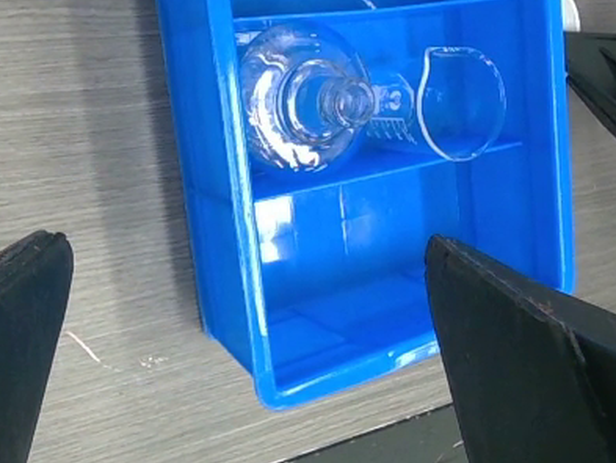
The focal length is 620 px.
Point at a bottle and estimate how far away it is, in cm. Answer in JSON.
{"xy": [306, 82], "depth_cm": 28.8}
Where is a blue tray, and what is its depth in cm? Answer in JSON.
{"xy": [309, 262], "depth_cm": 36.8}
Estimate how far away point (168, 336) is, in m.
0.338
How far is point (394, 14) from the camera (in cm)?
33.7
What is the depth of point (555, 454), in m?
0.086
